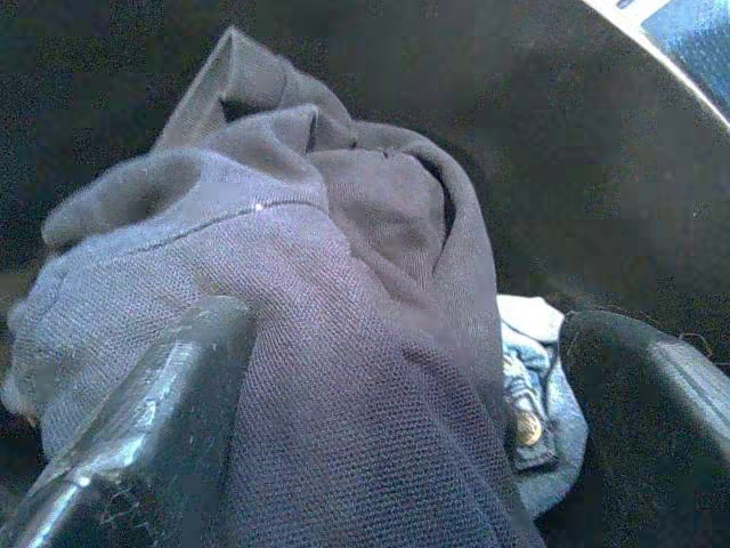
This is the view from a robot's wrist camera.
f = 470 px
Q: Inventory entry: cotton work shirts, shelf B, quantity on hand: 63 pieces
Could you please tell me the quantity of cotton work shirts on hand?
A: There are 63 pieces on hand.
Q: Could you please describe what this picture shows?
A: A crumpled dark greyish cloth lies between two black gripper fingers, with a piece of light blue denim-like fabric with a metal button beside it, against a dark surface with a curved edge.
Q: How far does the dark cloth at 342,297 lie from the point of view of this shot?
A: 11.2 cm
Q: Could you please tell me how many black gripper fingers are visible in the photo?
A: Two fingers.
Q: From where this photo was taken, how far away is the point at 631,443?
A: 7.8 cm
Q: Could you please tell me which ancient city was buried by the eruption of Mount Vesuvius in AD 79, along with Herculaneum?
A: Pompeii.
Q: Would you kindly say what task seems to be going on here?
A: A gripper seems to be picking up or putting down pieces of clothing or fabric.
